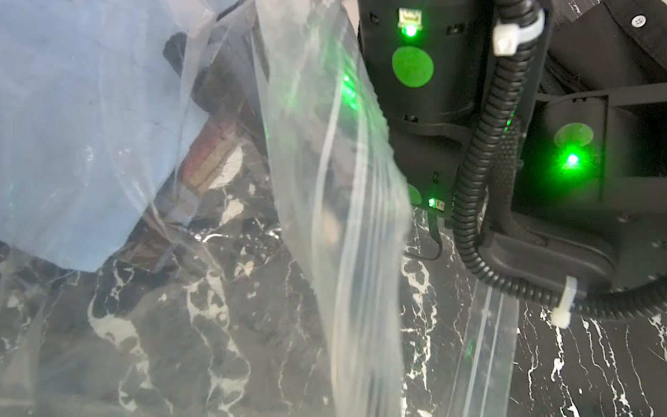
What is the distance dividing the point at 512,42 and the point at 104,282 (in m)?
0.263

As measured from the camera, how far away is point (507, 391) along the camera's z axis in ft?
0.970

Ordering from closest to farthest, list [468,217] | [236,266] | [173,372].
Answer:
[468,217] < [173,372] < [236,266]

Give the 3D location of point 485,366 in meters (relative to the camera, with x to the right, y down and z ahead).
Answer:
(0.130, 0.125, 0.298)

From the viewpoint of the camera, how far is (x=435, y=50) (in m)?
0.114

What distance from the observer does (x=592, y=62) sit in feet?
0.977

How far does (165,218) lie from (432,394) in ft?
0.767

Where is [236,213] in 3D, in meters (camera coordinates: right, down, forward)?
(-0.072, 0.003, 0.284)

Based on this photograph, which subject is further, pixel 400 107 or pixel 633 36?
pixel 633 36

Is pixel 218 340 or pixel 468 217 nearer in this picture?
pixel 468 217

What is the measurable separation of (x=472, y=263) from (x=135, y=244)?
0.222m

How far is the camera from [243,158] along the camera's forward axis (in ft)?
0.982

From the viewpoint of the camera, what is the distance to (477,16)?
10.4cm

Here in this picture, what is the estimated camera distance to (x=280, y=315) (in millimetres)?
268

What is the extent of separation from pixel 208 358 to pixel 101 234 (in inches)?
4.13

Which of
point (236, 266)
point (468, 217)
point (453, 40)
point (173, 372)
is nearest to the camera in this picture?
point (453, 40)

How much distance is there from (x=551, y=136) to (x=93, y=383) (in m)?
0.277

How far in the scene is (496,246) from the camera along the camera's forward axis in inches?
5.48

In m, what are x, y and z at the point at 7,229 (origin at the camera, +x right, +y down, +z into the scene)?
(-0.198, 0.011, 0.246)

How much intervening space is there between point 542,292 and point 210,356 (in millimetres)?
206

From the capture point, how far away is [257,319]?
0.865 ft

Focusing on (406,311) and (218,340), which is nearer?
(218,340)

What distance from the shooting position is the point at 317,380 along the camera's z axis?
0.260 m
